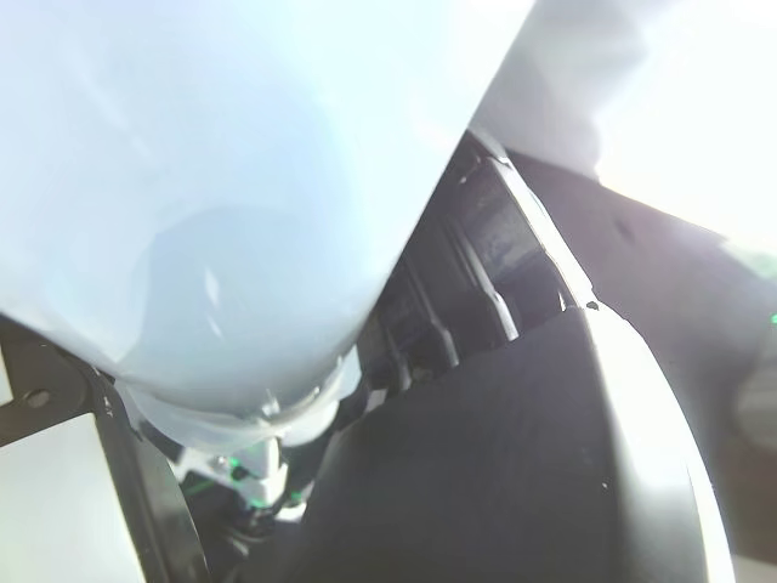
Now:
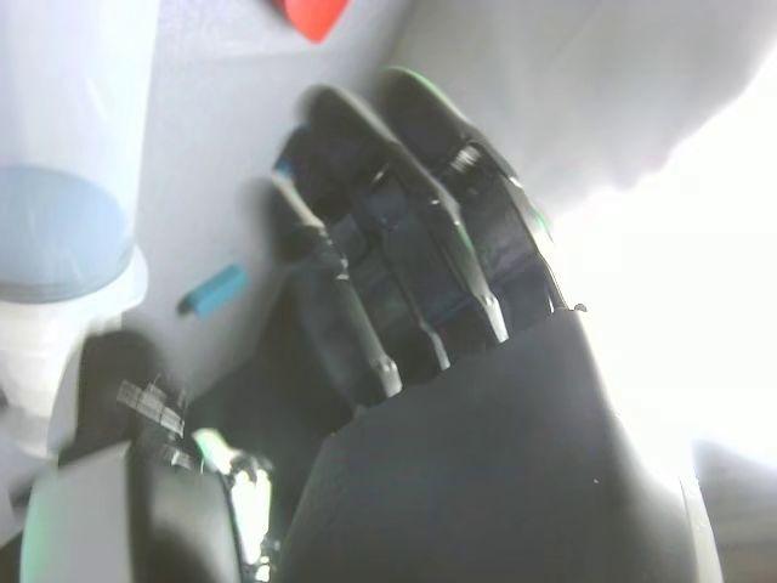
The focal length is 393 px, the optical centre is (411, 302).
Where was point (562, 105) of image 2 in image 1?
out of view
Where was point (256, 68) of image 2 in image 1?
out of view
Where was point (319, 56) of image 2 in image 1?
out of view
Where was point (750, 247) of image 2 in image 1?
out of view
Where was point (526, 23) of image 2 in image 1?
out of view
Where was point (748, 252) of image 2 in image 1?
out of view
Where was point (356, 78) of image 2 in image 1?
out of view
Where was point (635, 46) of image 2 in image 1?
out of view
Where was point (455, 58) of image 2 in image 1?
out of view
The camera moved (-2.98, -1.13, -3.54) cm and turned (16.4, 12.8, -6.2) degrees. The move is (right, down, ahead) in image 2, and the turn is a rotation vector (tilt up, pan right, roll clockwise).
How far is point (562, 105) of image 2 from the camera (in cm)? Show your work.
In image 1: out of view, so can't triangulate
Depth by eye ≈ 37.6 cm
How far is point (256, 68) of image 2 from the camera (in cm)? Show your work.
In image 1: out of view, so can't triangulate
Depth by eye ≈ 24.5 cm
